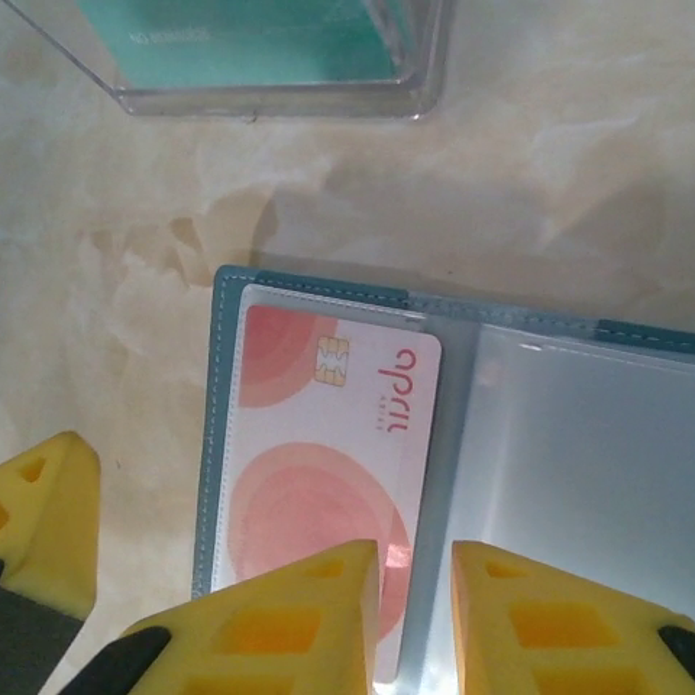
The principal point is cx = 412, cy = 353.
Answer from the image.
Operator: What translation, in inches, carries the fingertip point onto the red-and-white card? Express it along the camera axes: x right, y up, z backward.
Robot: (-0.8, 0.3, -1.8)
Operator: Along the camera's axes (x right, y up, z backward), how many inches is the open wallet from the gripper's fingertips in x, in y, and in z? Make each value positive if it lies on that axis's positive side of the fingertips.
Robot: (1.8, 0.3, -0.7)
